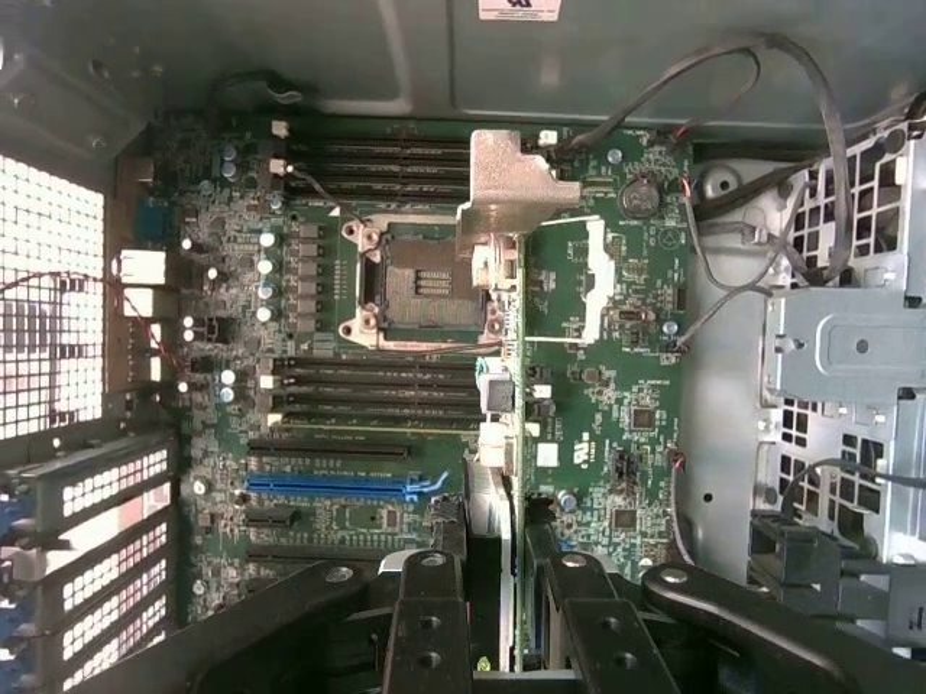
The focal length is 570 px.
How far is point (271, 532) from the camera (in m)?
0.33
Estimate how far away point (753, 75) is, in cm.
24.4
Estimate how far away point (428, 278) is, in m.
0.32
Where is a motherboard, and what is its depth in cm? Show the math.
Pixel: (365, 372)
Edges: (180, 367), (677, 367)
Apparent size = 677 − 180 = 497 px
Real size ≈ 27.8 cm
Depth = focal length × real size / apparent size = 570 × 27.8 / 497 = 31.9 cm
